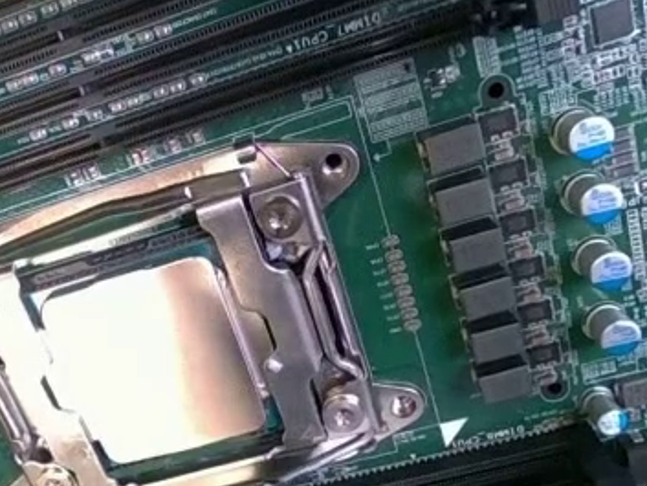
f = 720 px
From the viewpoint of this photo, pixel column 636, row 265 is 15 cm away.
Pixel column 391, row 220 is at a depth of 15 cm.
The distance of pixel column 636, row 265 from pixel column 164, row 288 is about 10 cm.
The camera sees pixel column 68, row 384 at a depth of 15 cm.
